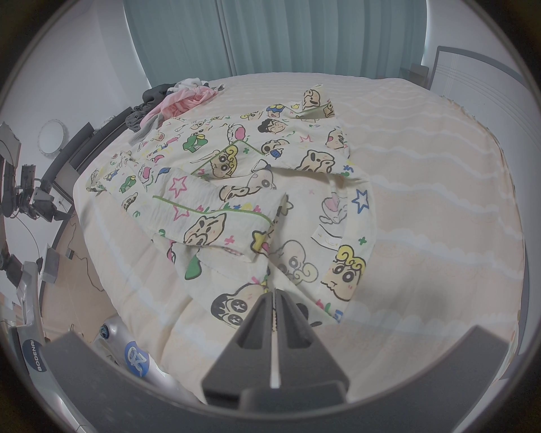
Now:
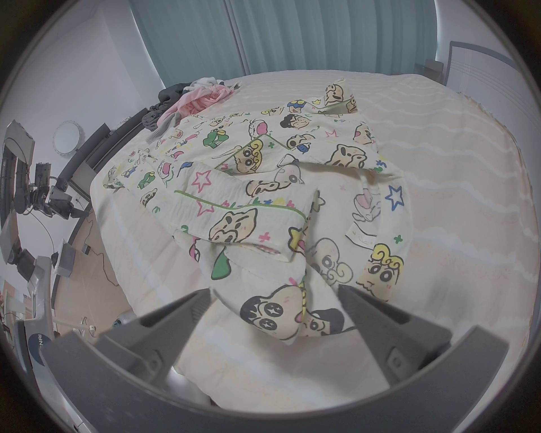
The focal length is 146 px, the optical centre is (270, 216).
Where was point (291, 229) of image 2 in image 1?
[254, 233]
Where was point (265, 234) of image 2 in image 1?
[230, 237]
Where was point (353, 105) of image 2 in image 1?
[330, 110]
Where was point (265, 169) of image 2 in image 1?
[240, 174]
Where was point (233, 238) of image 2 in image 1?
[203, 241]
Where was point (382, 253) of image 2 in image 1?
[346, 254]
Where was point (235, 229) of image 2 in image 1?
[206, 233]
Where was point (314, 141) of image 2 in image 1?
[288, 146]
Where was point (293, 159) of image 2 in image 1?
[266, 164]
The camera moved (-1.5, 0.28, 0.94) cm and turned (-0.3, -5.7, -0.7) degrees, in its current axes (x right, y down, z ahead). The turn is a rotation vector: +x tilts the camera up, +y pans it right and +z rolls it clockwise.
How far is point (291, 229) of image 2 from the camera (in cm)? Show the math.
Match in image 1: (254, 233)
Lens distortion: small
Corrected for the turn = (254, 233) rotated by (0.3, 5.7, 0.7) degrees = (268, 232)
Disparity in x = 268 - 291 = -23 px
Pixels from centre = 268 - 270 = -2 px
Depth = (focal length * move right - pixels from centre * move ahead) / disparity = (146 * (-1.5) - (-2) * 0.94) / (-23) = (-219 - (-1.88)) / (-23) = -217.12 / (-23) = 9.4 cm
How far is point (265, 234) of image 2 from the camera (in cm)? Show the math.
Match in image 1: (230, 237)
Lens distortion: small
Corrected for the turn = (230, 237) rotated by (0.3, 5.7, 0.7) degrees = (245, 235)
Disparity in x = 245 - 265 = -20 px
Pixels from centre = 245 - 270 = -25 px
Depth = (focal length * move right - pixels from centre * move ahead) / disparity = (146 * (-1.5) - (-25) * 0.94) / (-20) = (-219 - (-23.5)) / (-20) = -195.5 / (-20) = 9.8 cm
